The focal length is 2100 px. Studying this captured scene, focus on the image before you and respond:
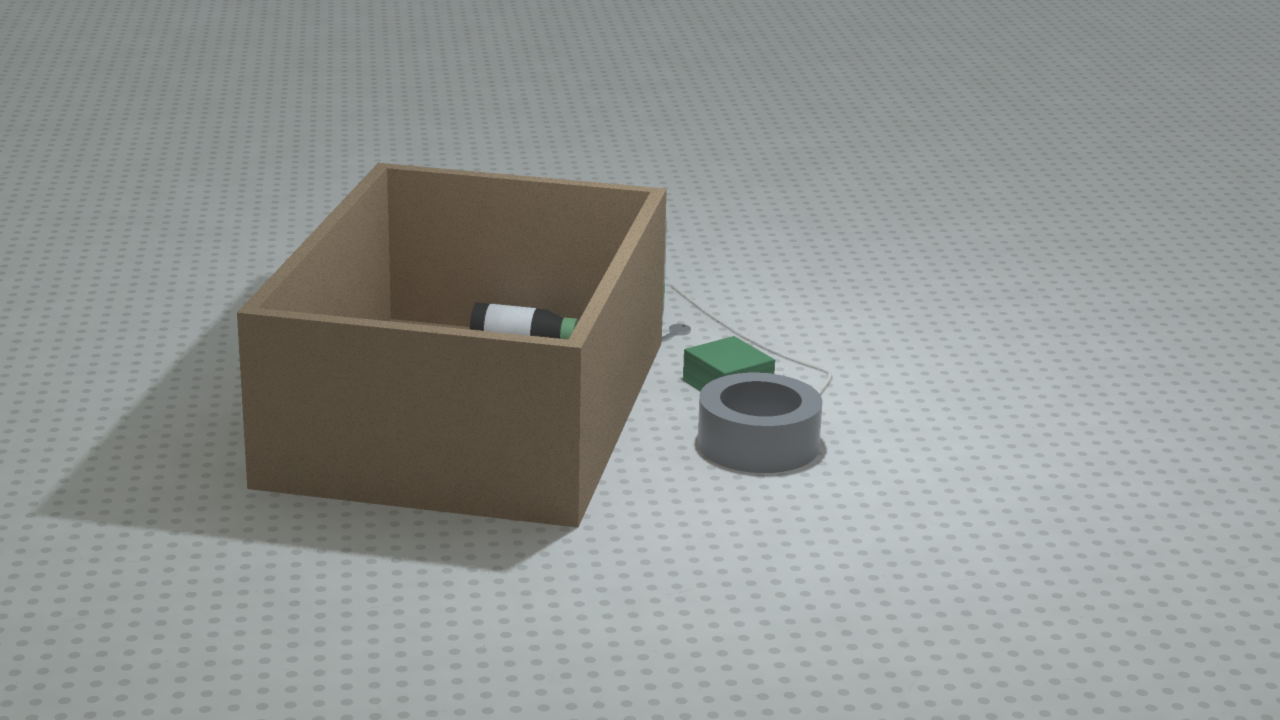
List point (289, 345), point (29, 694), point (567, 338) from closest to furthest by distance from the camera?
point (29, 694)
point (289, 345)
point (567, 338)

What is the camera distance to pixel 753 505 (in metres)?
1.851

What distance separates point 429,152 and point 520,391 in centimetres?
99.1

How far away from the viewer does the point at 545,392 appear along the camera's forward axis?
5.772 ft

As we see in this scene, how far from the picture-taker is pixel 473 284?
7.095 ft

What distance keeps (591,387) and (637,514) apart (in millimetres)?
122

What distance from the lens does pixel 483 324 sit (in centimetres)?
211.6

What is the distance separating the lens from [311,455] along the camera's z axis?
1.828m

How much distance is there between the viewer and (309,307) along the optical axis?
193.0 centimetres

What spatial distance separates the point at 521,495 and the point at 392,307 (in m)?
0.451

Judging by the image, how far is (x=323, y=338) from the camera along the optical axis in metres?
1.779

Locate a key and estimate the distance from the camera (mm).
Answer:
(677, 331), 2186 mm

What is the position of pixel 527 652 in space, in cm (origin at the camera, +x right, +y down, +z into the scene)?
(-8.7, 22.7, 162.5)

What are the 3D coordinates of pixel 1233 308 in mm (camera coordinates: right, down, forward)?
(648, -56, 2290)

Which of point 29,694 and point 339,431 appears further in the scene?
point 339,431

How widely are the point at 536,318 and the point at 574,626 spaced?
519 mm

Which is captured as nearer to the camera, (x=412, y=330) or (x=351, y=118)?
(x=412, y=330)

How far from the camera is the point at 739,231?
2.465 meters
